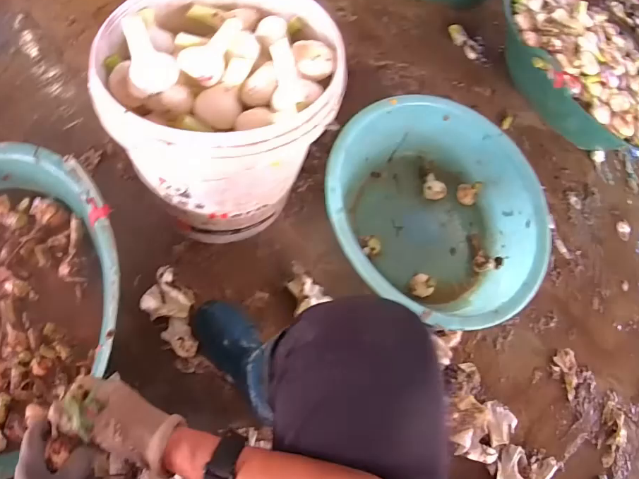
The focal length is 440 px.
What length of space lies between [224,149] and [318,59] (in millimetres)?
168

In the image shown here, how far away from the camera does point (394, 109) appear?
77.4 centimetres

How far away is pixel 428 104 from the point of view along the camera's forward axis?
77.6cm

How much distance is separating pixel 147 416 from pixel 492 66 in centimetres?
110.1

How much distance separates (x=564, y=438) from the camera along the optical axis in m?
0.726

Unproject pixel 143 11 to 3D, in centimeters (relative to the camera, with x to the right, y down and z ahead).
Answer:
(-21.2, -32.2, 50.0)

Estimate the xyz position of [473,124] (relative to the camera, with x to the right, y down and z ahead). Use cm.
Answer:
(29.8, -22.4, 77.5)

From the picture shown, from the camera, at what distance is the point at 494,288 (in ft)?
2.398

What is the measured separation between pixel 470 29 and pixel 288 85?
2.726ft

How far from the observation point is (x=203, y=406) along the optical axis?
672 millimetres

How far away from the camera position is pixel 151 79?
0.440 metres

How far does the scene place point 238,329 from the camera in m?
0.647

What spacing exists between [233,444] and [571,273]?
82.9 centimetres

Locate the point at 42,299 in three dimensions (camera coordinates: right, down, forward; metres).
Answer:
(-0.422, 0.080, 0.569)

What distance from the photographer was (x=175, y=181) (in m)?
0.535

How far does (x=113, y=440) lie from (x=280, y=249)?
0.474 metres

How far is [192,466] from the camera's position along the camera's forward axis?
0.322 m
